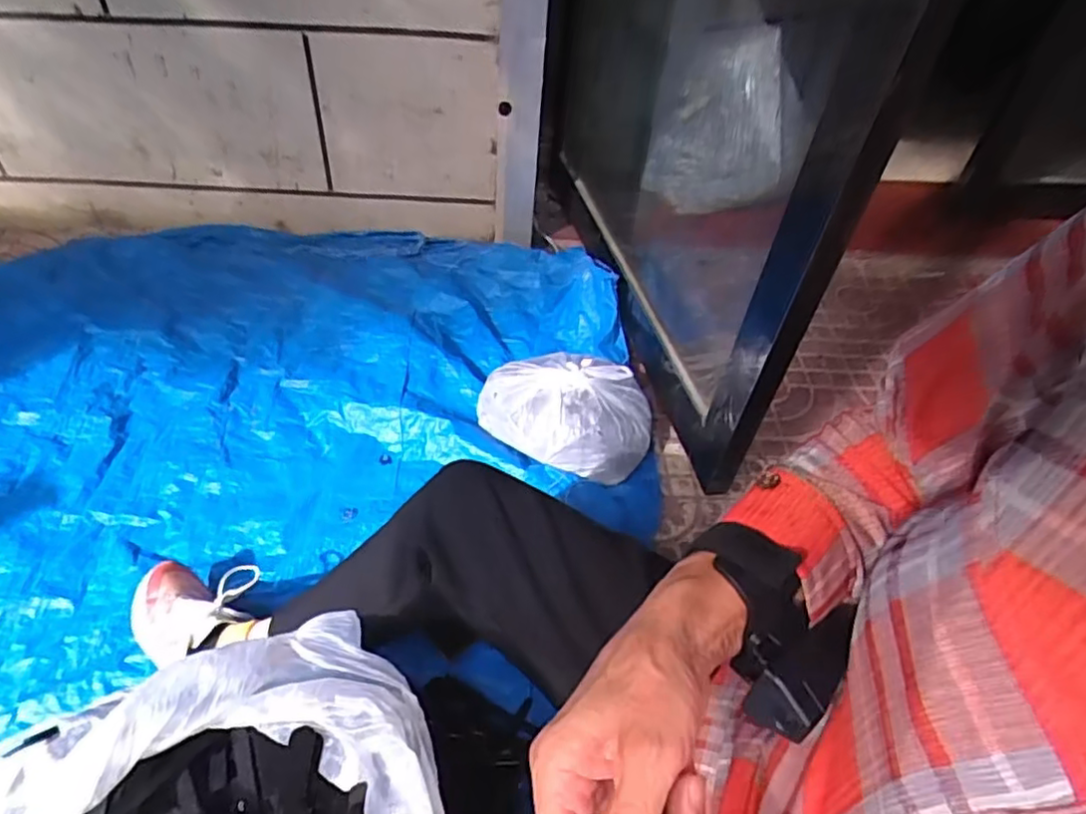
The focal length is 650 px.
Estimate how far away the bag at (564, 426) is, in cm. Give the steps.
Edges: (477, 418), (652, 418)
Real span ≈ 28.7 cm
Apparent span = 652 - 477 = 175 px
Depth = focal length × real span / apparent span = 650 × 28.7 / 175 = 106.6 cm
